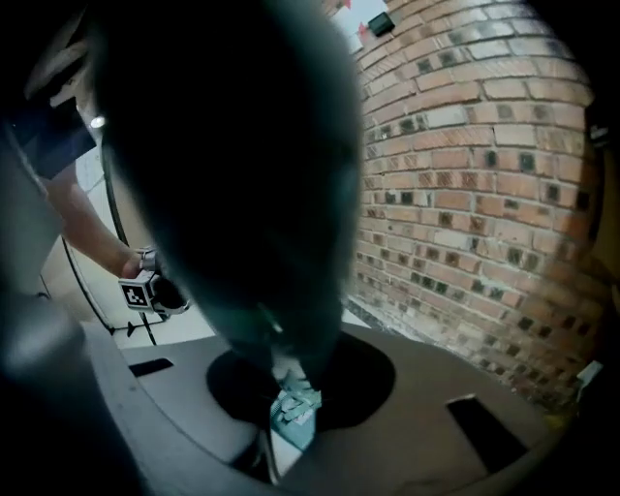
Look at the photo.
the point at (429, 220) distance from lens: 0.388 meters.
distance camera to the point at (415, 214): 0.427 meters.
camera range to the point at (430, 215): 0.380 meters.
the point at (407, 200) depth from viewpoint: 0.435 meters.
